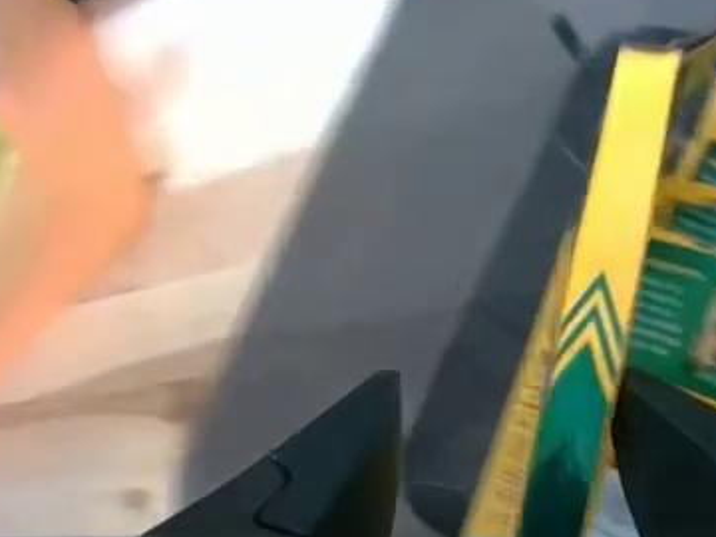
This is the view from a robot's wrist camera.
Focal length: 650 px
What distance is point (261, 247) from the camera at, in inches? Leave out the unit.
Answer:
11
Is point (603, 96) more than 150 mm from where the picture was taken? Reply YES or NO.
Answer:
YES
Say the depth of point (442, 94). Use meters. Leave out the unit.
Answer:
0.24
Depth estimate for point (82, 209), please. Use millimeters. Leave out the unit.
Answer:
302
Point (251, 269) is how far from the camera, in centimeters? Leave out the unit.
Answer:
28
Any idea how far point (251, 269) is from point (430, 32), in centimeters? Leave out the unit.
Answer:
12
